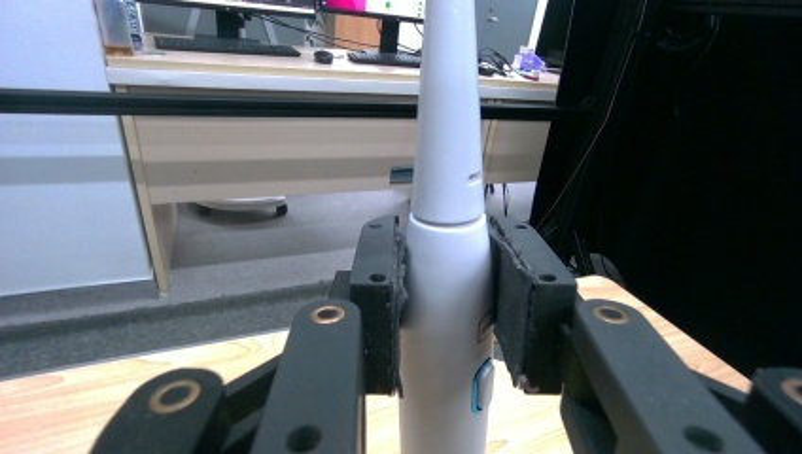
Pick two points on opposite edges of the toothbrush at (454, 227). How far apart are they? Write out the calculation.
True span ≈ 1.8 cm
Edges: (407, 227), (487, 227)
Span in the image = 487 - 407 = 80 px
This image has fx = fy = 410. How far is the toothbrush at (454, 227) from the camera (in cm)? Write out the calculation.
Distance from the camera = focal length × true span / span in the image = 410 × 1.8 / 80 = 9.2 cm
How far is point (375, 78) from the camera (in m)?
1.214
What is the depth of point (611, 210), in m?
1.431
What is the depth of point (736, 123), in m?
1.020
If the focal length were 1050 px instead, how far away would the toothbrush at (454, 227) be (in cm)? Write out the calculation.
Distance from the camera = focal length × true span / span in the image = 1050 × 1.8 / 80 = 23.6 cm
